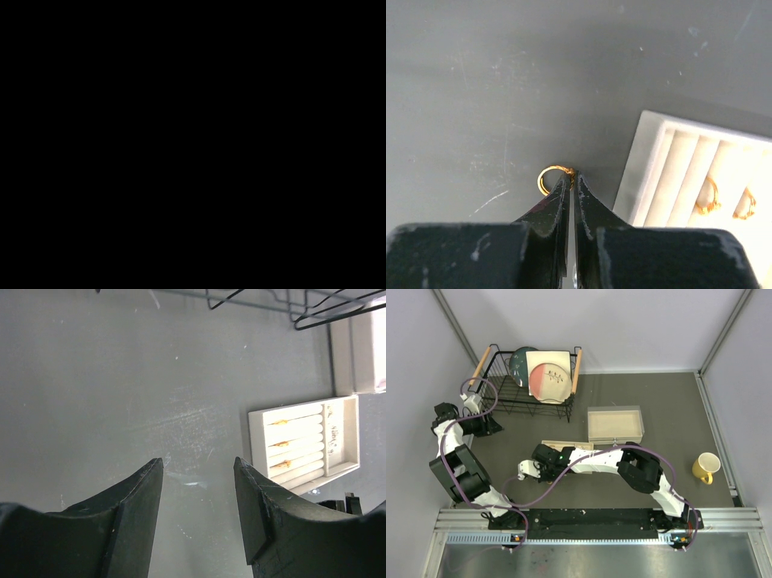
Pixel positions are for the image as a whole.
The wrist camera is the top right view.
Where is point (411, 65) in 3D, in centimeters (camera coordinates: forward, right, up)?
(12.5, -8.9, 4.3)

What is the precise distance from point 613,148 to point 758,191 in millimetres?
102

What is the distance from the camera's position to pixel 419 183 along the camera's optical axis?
14.4cm

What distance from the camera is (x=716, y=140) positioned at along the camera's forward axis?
141 millimetres

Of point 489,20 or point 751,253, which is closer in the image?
point 489,20

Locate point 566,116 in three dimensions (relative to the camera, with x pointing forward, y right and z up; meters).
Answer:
(0.141, -0.008, 0.018)

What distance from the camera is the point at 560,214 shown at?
8.7 cm

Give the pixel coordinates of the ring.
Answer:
(553, 168)

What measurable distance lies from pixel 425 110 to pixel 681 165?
0.152 metres

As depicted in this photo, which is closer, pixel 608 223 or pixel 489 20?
pixel 608 223

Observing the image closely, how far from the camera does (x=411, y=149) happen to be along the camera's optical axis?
0.452ft

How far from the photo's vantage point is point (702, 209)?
150 mm

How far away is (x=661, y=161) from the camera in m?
0.141

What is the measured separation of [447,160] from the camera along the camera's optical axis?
0.142 metres

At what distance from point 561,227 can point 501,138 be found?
0.086 m

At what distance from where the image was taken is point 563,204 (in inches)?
3.83

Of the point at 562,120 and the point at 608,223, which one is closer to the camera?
the point at 608,223
